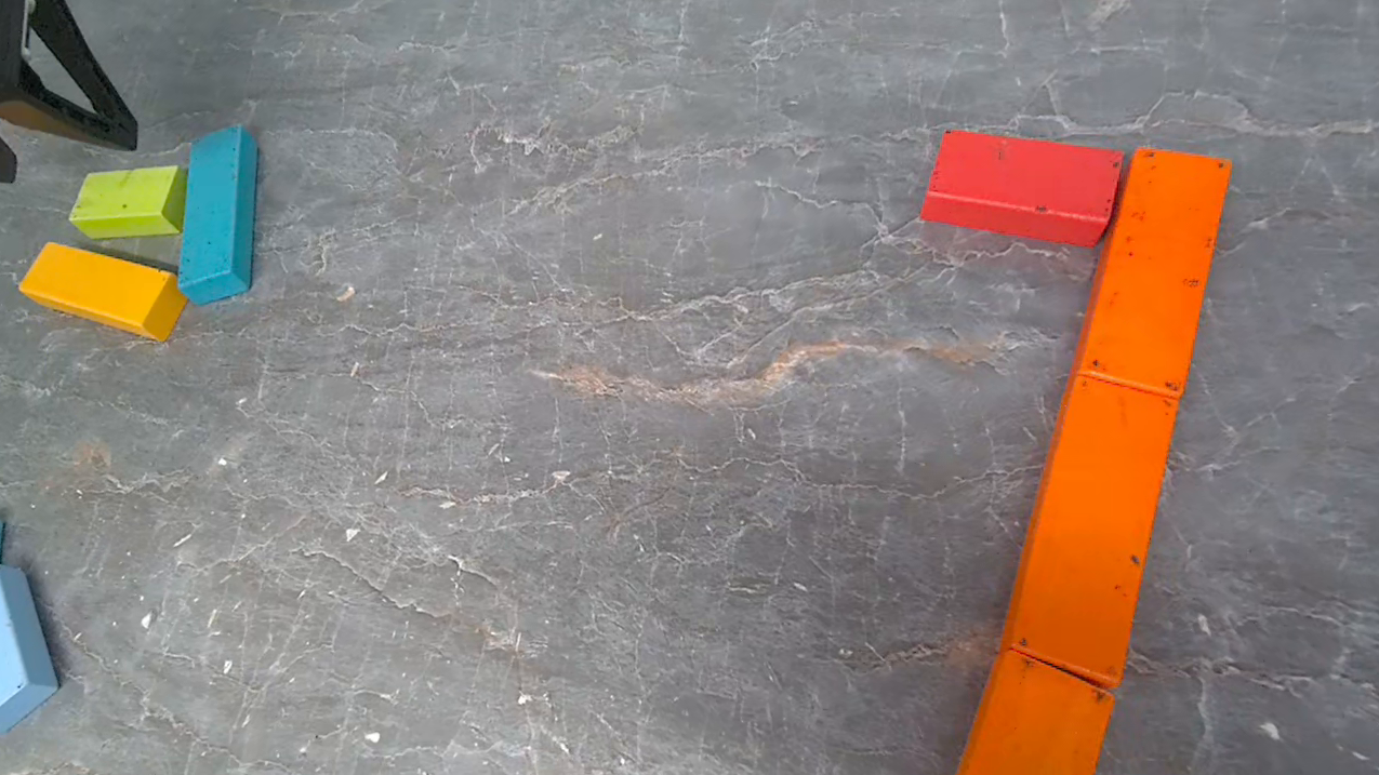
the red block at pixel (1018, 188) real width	3.3 centimeters.
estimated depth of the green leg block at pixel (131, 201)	37.5 centimeters.
